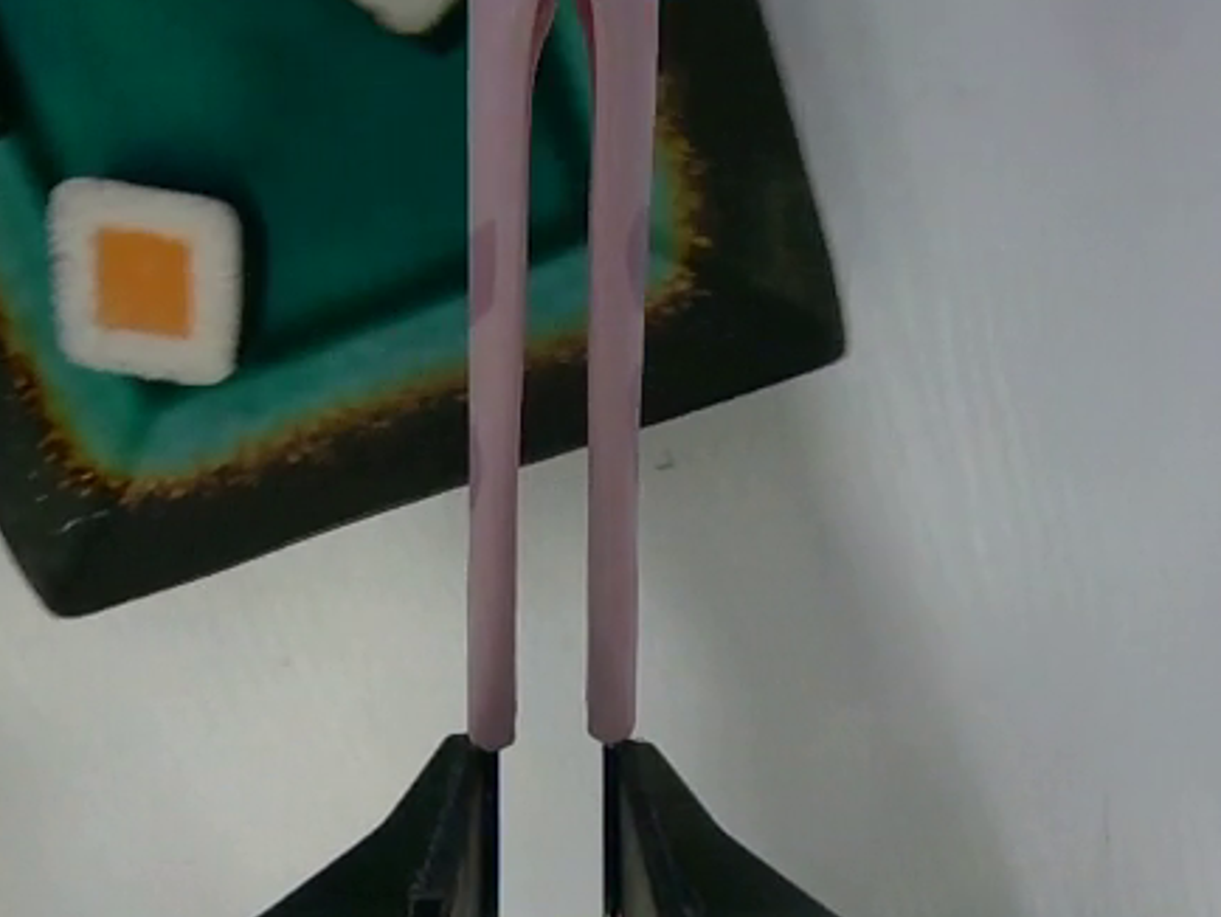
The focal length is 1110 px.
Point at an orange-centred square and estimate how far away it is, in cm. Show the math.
Pixel: (144, 265)
Endpoints: (143, 232), (143, 333)
Size in pixels = 333 - 232 = 101 px
Actual size ~ 2.1 cm
Distance from the camera = focal length * actual size / size in pixels = 1110 * 2.1 / 101 = 23.1 cm
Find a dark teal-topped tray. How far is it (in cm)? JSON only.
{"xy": [201, 63], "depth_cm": 23.9}
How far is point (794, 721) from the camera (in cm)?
30.2
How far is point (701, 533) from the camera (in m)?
0.283
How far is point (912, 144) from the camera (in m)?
0.245
